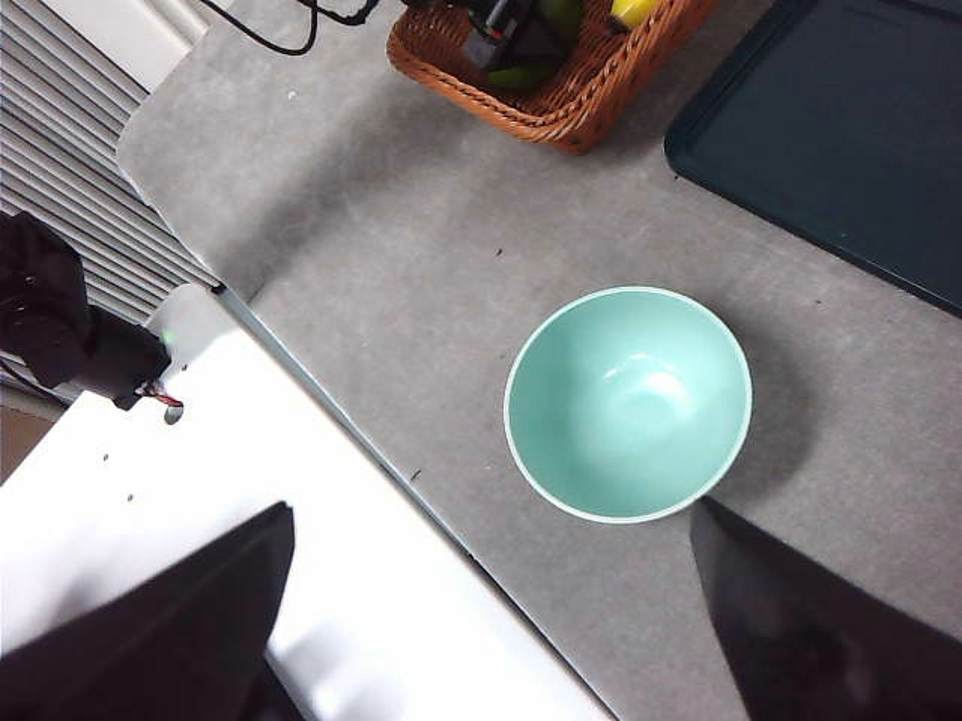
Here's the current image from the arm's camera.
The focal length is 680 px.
fingertip proximity the teal bowl @ (629, 391) or the dark tray @ (827, 123) ... the teal bowl
measured fingertip distance to the brown wicker basket @ (573, 111) ... 32.9 cm
